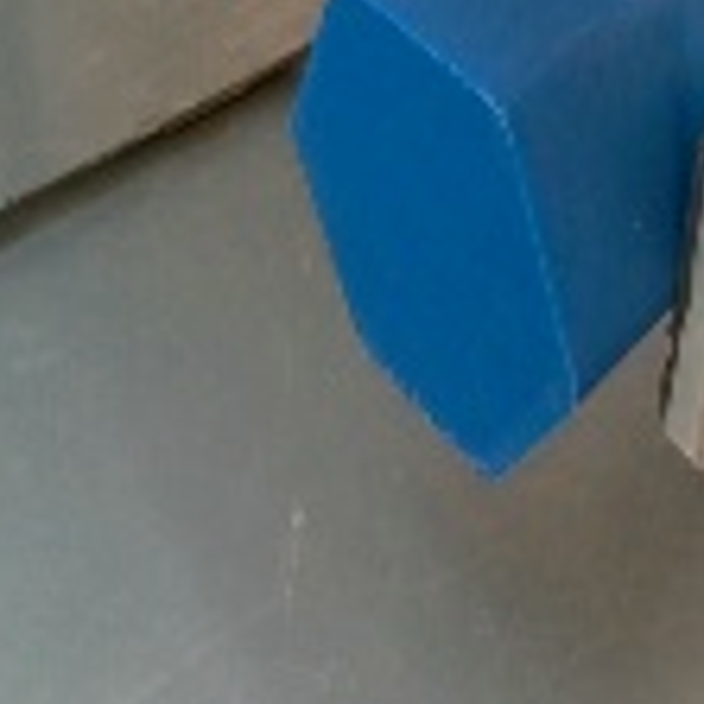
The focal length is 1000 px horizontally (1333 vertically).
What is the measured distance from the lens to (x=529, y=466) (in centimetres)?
19.4

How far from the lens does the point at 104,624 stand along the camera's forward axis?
185 millimetres

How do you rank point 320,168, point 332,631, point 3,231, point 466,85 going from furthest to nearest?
point 3,231 > point 332,631 > point 320,168 > point 466,85

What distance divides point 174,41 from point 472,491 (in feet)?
0.37

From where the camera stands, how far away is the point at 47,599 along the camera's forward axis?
0.19 meters

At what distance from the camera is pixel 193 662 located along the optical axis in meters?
0.18

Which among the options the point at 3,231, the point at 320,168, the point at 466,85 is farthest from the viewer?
the point at 3,231

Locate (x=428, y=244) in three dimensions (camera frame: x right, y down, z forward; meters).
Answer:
(0.010, -0.010, 0.125)

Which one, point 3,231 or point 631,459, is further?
point 3,231

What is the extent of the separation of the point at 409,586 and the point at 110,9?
12.6 cm

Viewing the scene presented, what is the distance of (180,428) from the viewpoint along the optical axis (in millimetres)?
207

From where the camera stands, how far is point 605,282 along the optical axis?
11.7 cm

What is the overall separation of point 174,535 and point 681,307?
0.11 meters

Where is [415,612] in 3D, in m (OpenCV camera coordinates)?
(0.012, 0.036, 0.179)

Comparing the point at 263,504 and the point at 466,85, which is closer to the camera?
the point at 466,85

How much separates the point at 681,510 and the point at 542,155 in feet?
0.32

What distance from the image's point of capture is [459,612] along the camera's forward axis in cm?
17.8

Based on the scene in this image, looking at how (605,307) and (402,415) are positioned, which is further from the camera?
(402,415)

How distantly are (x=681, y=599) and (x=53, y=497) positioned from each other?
0.12 metres

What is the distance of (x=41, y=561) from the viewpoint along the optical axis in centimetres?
19.3

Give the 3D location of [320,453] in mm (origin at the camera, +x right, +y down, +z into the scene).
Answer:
(-6, 15, 200)

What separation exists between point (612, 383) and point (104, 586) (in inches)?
4.08

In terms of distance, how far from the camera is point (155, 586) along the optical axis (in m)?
0.19
